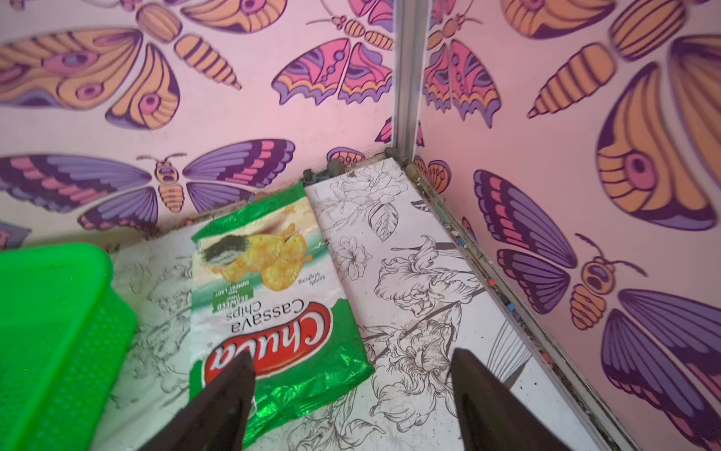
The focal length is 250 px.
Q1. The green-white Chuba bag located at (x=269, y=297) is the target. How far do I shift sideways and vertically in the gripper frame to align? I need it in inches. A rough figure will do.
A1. 4 inches left and 5 inches down

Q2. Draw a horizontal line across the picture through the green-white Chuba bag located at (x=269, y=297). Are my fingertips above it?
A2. no

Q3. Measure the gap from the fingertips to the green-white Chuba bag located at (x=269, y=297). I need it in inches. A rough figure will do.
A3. 10 inches

